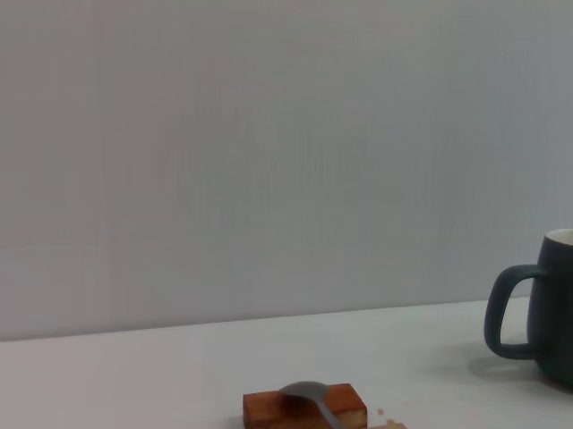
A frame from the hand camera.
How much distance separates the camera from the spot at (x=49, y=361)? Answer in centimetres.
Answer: 40.5 centimetres from the camera.
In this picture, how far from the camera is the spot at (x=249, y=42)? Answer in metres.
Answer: I'd say 0.432 metres.
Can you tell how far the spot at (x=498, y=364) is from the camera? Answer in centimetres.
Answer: I'd say 38.8 centimetres.
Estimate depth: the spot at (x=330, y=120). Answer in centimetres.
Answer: Estimated at 45.9 centimetres.
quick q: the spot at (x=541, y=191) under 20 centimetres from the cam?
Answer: no
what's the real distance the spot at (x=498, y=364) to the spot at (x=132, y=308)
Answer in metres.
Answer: Best guess: 0.288 metres.
